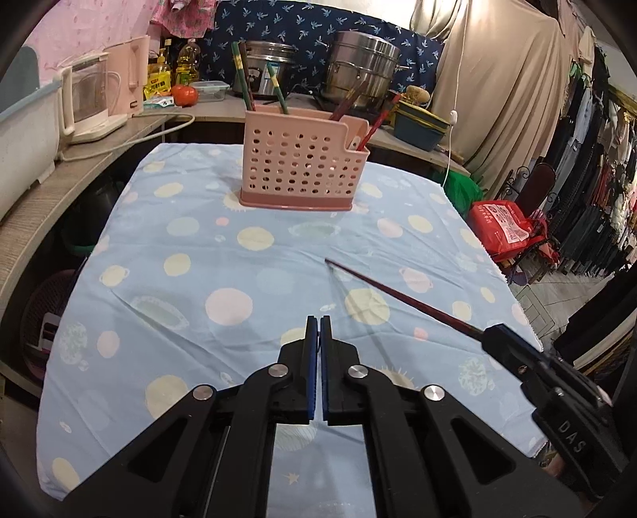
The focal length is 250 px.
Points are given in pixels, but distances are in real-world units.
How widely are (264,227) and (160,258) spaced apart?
0.147 m

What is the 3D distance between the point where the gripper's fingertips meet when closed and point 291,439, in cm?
11.7

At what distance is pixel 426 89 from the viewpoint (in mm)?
937

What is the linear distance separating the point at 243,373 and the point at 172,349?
0.072 meters

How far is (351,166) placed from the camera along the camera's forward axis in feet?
1.137

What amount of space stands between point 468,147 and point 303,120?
1281 millimetres

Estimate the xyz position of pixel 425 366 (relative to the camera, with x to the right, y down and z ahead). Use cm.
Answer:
(11.5, 11.6, 22.8)

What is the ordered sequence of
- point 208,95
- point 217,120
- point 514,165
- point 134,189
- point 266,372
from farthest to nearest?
point 514,165 → point 208,95 → point 217,120 → point 134,189 → point 266,372

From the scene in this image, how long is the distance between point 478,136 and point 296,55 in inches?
41.70

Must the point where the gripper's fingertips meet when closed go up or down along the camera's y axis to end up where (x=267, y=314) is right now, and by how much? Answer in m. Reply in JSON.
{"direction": "down", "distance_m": 0.022}

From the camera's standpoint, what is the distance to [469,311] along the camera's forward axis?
297 millimetres

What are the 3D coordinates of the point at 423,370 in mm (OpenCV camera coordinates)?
(112, 119, 225)

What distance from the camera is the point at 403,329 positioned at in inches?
10.15

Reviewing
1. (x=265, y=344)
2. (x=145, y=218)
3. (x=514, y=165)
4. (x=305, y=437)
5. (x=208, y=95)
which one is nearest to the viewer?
(x=305, y=437)

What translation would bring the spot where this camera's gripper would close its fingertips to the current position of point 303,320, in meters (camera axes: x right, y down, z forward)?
(-0.015, 0.028, 0.113)

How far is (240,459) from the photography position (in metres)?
0.040

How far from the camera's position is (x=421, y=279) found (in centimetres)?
32.3

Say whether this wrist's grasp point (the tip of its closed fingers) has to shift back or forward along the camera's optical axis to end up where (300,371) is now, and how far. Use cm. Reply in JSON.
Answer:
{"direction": "back", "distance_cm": 5.0}

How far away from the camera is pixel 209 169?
0.416 metres

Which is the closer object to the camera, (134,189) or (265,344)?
(265,344)

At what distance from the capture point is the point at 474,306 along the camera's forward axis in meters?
0.308

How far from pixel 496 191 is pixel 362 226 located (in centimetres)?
126.2

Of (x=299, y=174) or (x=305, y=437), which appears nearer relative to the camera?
(x=305, y=437)

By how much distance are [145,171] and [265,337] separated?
413 millimetres

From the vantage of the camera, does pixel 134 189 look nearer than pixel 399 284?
No

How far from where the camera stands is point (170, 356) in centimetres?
18.0

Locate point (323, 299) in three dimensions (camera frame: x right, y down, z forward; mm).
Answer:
(5, 44, 268)
